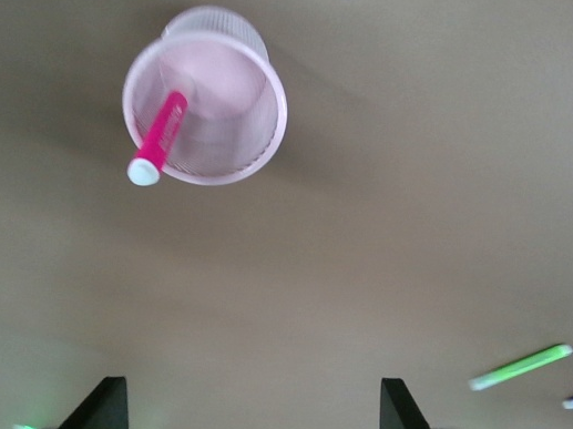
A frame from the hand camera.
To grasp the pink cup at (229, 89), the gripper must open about 88 millimeters.
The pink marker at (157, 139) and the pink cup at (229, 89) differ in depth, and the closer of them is the pink marker.
